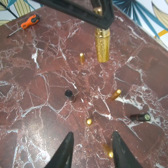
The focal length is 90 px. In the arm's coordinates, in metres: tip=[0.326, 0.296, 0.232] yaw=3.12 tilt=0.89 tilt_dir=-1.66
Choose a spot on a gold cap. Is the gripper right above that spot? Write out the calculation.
Gold cap: pixel (108, 151)
Where the gripper would land: (86, 131)
Gap right in the picture ≈ 0.051 m
Gap up in the picture ≈ -0.037 m
Picture right, in the arm's axes = (cos(yaw), sin(yaw)) = (cos(3.12), sin(3.12)) = (-1.000, 0.022)
Picture up, in the arm's axes = (-sin(yaw), cos(yaw)) = (-0.022, -1.000)
Move = gap right · picture right + gap up · picture up = 0.051 · (-1.000, 0.022) + (-0.037) · (-0.022, -1.000) = (-0.050, 0.038) m
New position = tip + move = (0.326, 0.296) + (-0.050, 0.038) = (0.276, 0.334) m
Length of the move = √((-0.050)² + 0.038²) = 0.063 m
Lined up (within 0.02 m)? 0.063 ≥ 0.02, so no
